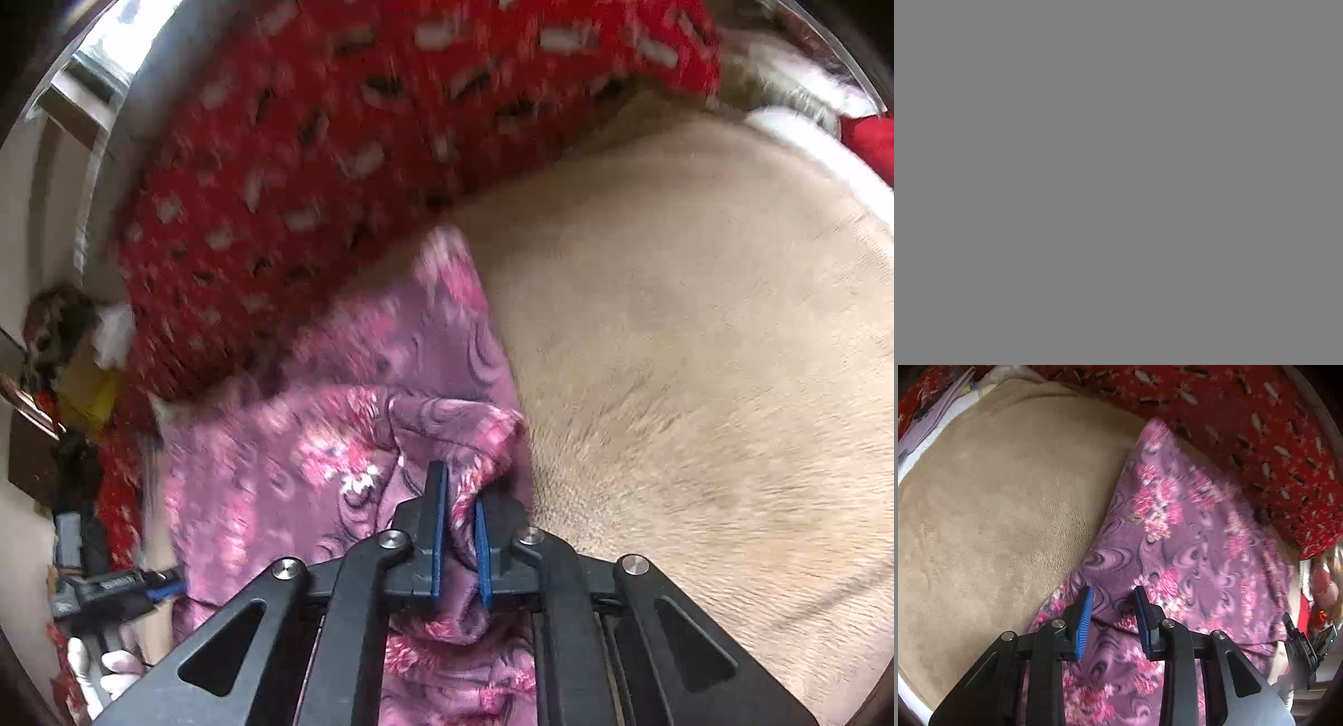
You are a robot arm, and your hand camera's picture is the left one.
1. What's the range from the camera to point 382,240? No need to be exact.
That's 314mm.
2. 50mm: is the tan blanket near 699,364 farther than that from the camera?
Yes.
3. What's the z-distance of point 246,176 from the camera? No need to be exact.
It's 236mm away.
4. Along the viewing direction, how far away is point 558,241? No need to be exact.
I'd say 161mm.
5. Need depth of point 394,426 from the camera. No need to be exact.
Estimated at 138mm.
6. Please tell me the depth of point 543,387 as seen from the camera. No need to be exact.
Roughly 132mm from the viewpoint.
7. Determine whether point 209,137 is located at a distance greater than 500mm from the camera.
No.
